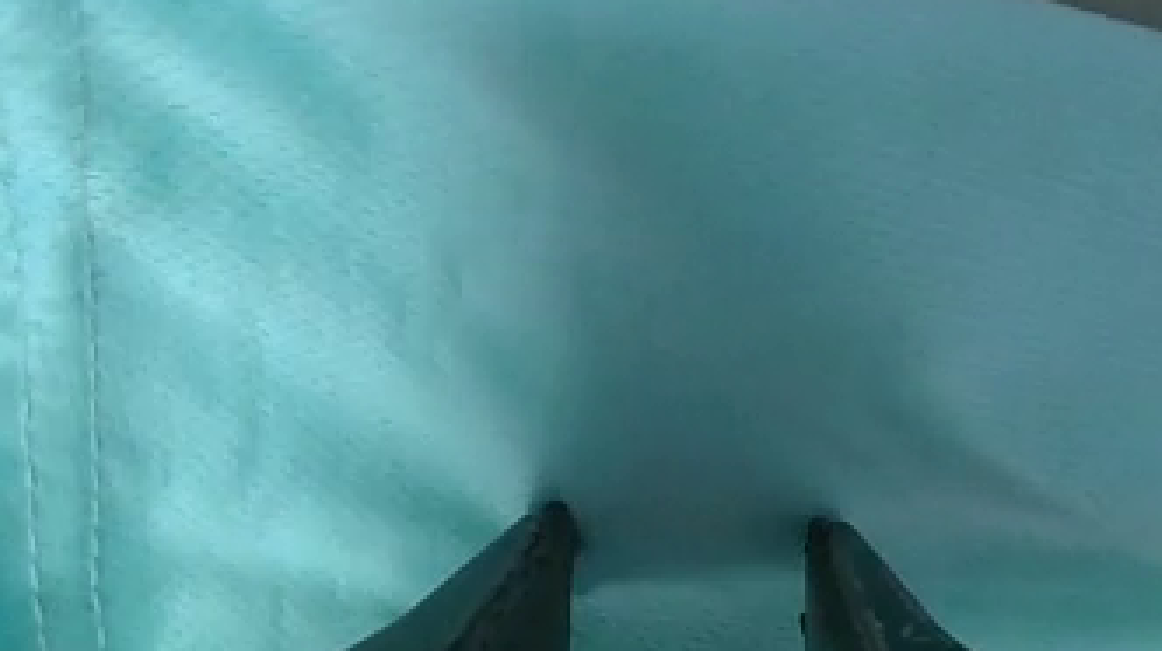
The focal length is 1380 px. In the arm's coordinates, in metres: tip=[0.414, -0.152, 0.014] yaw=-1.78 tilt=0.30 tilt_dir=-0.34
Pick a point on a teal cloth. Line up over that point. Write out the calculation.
Teal cloth: pixel (334, 183)
Going straight down, the gripper lands at: (682, 546)
Gap right in the image ~ -0.031 m
Gap up in the image ~ 0.044 m
Image right, in the arm's axes = (cos(yaw), sin(yaw)) = (cos(-1.78), sin(-1.78)) = (-0.208, -0.978)
Image up, in the arm's axes = (-sin(yaw), cos(yaw)) = (0.978, -0.208)
Move = gap right * image right + gap up * image up = -0.031 * (-0.208, -0.978) + 0.044 * (0.978, -0.208) = (0.049, 0.021) m
Goal = tip + move = (0.414, -0.152) + (0.049, 0.021) = (0.463, -0.131) m
Length of the move = sqrt(0.049**2 + 0.021**2) = 0.053 m
Lined up before the move (within 0.02 m)? 0.053 >= 0.02, so no
